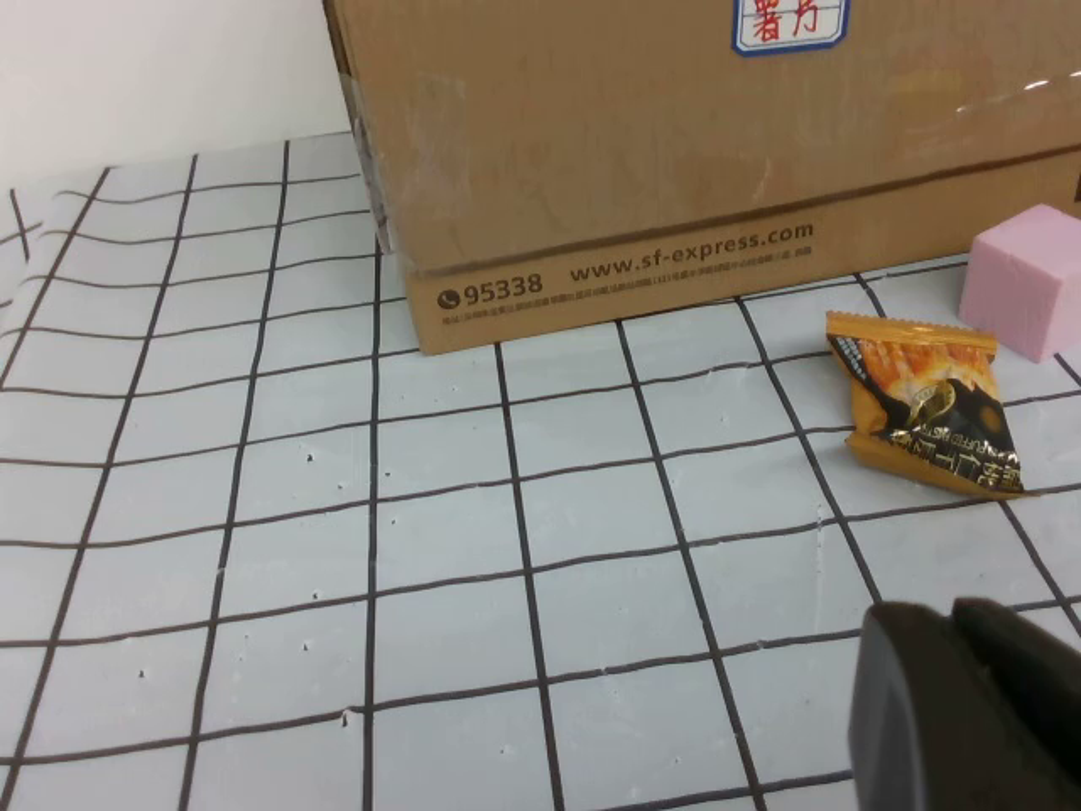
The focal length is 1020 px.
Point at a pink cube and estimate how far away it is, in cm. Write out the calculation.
Location: (1022, 283)
Edge pixels: (1021, 215), (1021, 352)
Size in the image = 352 - 215 = 137 px
Real size: about 4.8 cm
Distance = focal length * real size / size in the image = 1020 * 4.8 / 137 = 35.7 cm
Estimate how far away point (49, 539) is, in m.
0.349
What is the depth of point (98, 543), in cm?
34.6
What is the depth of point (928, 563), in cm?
29.9
